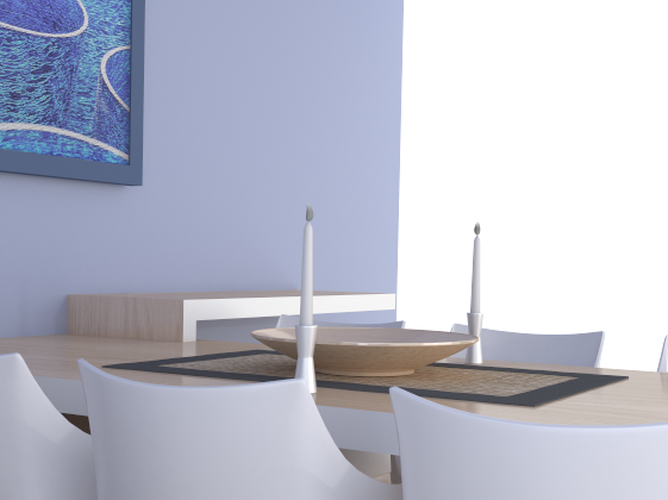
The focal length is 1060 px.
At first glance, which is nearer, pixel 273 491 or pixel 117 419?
pixel 273 491

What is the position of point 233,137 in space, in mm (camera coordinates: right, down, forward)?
(-377, -422, 3999)

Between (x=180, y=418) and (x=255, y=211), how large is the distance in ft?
8.61

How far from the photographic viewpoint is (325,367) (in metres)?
2.19

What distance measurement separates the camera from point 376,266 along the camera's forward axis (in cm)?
496

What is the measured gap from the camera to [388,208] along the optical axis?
16.6ft

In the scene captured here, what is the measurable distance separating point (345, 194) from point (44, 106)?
1.85 metres

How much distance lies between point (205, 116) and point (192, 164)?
0.20 metres

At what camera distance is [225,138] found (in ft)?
13.0

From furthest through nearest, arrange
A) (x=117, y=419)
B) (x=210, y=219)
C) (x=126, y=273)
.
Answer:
(x=210, y=219), (x=126, y=273), (x=117, y=419)

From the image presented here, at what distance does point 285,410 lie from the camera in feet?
4.88

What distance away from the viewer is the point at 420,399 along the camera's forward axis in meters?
1.36

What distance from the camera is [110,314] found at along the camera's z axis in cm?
318

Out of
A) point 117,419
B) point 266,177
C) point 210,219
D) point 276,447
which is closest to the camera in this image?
point 276,447

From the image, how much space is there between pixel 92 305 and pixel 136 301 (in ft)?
0.58

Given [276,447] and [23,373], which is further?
[23,373]

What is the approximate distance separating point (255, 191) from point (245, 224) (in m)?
0.14

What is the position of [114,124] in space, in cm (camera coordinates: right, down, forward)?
(-69, -39, 335)

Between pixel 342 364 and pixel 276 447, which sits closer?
pixel 276 447

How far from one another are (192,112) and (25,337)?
1098 millimetres

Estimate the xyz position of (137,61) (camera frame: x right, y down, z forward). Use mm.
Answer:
(-633, -606, 3433)

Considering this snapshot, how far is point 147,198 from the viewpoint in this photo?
3584mm

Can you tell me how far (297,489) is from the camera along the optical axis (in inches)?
59.3
